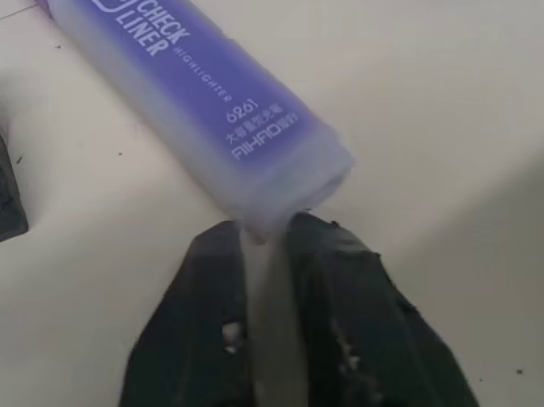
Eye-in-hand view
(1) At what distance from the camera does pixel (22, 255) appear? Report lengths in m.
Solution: Maybe 0.099 m.
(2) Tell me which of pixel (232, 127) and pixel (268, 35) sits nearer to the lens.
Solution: I'd say pixel (232, 127).
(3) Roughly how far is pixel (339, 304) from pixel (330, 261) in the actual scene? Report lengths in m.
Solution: Approximately 0.010 m.
